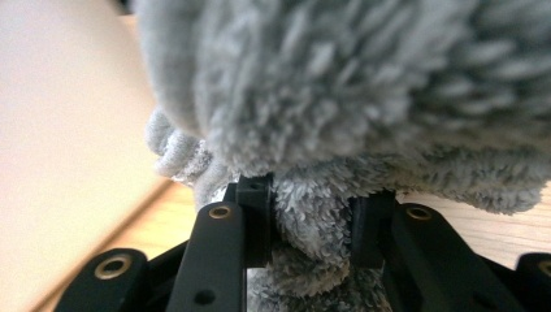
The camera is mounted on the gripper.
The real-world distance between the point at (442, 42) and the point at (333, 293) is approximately 7.5 centimeters.
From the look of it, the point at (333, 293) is 8.8 centimeters from the camera.
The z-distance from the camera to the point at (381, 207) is 7.3 centimeters.
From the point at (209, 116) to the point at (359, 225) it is 4.7 centimeters.
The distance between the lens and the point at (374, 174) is 6.9 centimeters.
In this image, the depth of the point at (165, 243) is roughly 18.8 centimeters.
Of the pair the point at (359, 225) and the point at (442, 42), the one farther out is the point at (359, 225).
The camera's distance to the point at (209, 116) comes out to 6.2 centimeters.
